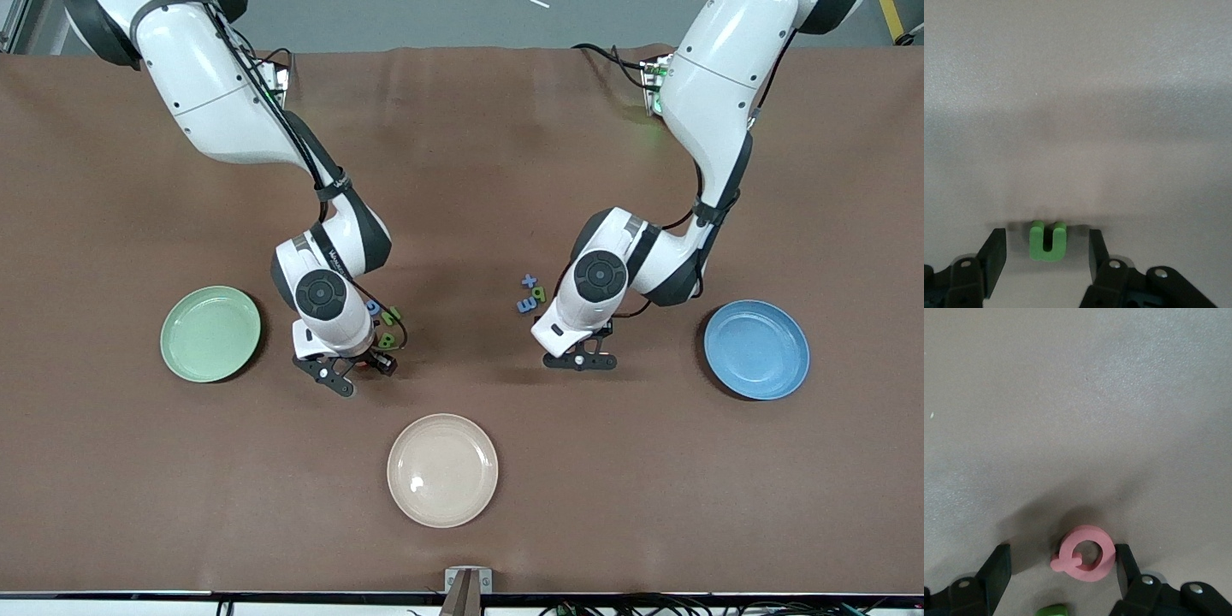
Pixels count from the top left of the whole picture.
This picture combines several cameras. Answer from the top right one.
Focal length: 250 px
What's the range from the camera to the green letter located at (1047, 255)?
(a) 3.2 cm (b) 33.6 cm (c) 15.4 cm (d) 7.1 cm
c
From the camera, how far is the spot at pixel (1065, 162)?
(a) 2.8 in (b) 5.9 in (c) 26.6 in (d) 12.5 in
b
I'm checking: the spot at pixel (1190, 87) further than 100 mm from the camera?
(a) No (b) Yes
b
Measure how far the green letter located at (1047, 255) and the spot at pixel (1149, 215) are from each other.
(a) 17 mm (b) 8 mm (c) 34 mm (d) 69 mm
d
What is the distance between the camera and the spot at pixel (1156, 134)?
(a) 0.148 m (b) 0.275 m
a
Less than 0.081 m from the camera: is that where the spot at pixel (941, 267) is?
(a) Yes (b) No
b
